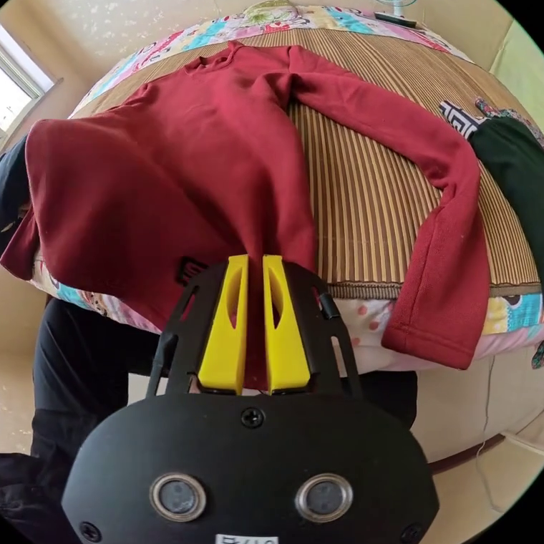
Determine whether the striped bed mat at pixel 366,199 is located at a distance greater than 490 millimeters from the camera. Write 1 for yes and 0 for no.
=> 0
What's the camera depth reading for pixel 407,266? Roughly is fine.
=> 175 millimeters.
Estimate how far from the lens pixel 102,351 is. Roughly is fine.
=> 331 millimeters.
